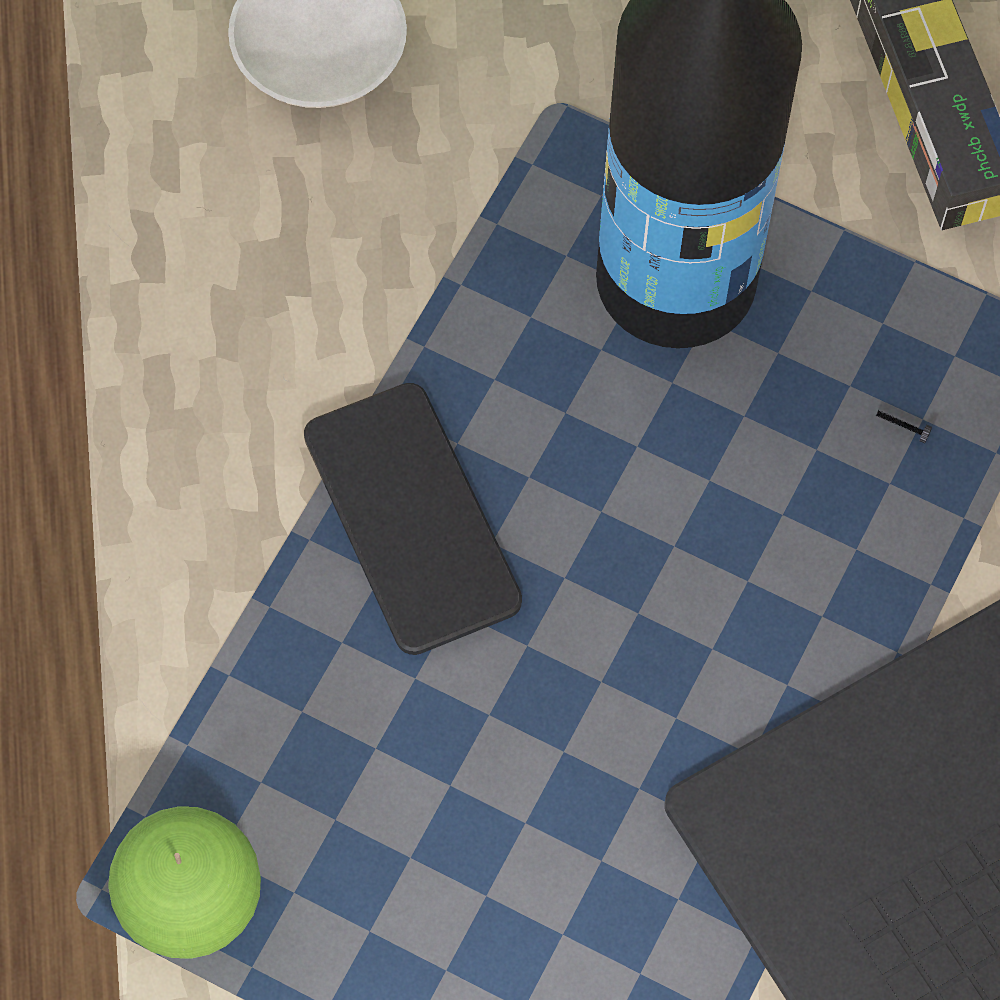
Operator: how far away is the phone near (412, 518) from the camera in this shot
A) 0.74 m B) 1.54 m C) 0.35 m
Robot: B) 1.54 m
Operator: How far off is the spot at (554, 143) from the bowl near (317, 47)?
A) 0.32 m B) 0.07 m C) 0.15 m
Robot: C) 0.15 m
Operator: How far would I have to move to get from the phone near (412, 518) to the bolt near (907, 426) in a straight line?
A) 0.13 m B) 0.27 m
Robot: B) 0.27 m
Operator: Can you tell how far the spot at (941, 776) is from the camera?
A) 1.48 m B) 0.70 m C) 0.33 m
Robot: A) 1.48 m
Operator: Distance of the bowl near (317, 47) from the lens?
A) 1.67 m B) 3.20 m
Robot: A) 1.67 m
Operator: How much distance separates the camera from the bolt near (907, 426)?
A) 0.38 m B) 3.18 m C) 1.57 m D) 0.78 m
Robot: C) 1.57 m
